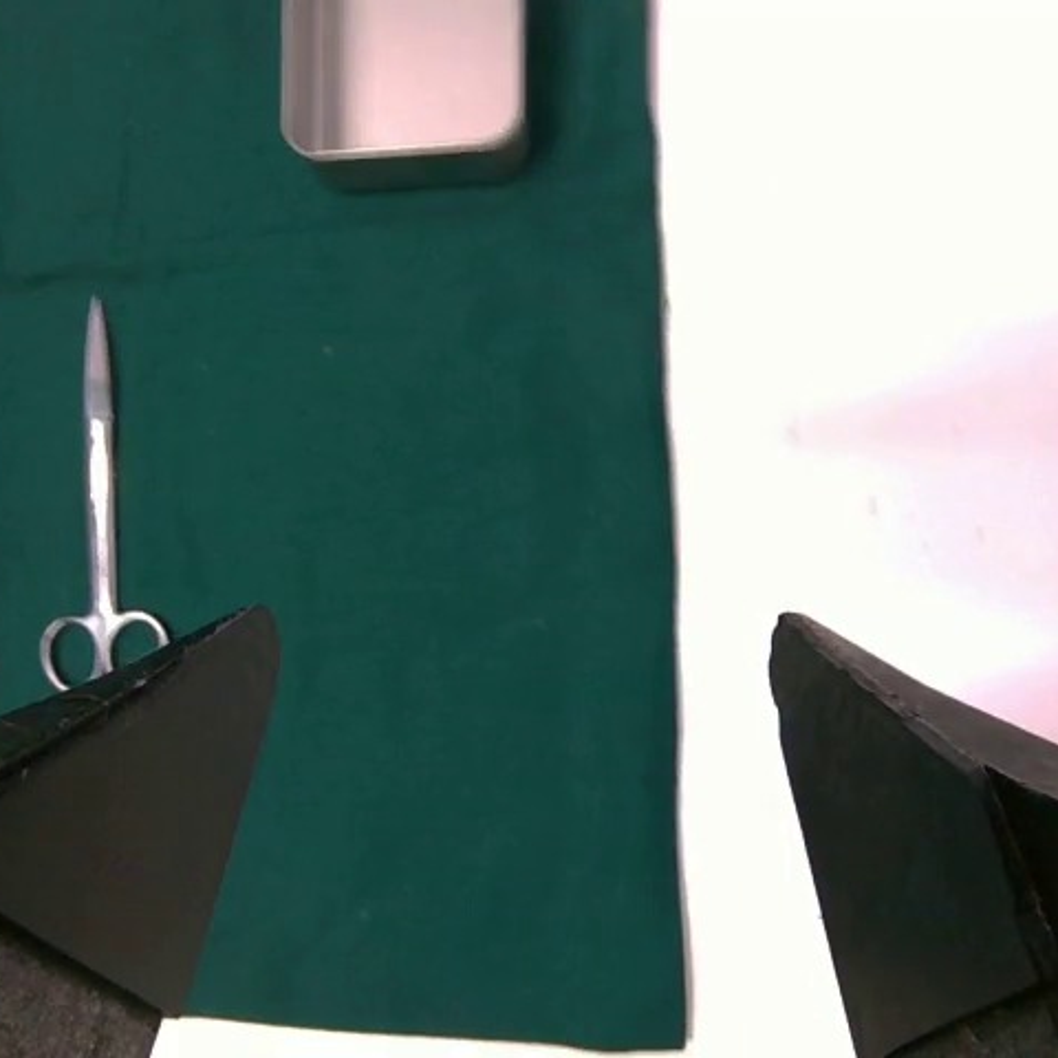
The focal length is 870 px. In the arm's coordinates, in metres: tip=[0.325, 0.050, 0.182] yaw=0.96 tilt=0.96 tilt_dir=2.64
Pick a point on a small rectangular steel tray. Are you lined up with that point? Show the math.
Small rectangular steel tray: at (402, 89)
Spot straight below the gripper: (612, 611)
Offset right in the picture ≈ -0.082 m
Offset up in the picture ≈ 0.205 m
Picture right, in the arm's axes = (cos(yaw), sin(yaw)) = (cos(0.96), sin(0.96)) = (0.574, 0.819)
Picture up, in the arm's axes = (-sin(yaw), cos(yaw)) = (-0.819, 0.574)
Move = offset right × picture right + offset up × picture up = -0.082 × (0.574, 0.819) + 0.205 × (-0.819, 0.574) = (-0.215, 0.051) m
Target = tip + move = (0.325, 0.050) + (-0.215, 0.051) = (0.110, 0.101) m
Length of the move = √((-0.215)² + 0.051²) = 0.221 m
Lined up (within 0.02 m)? 0.221 ≥ 0.02, so no
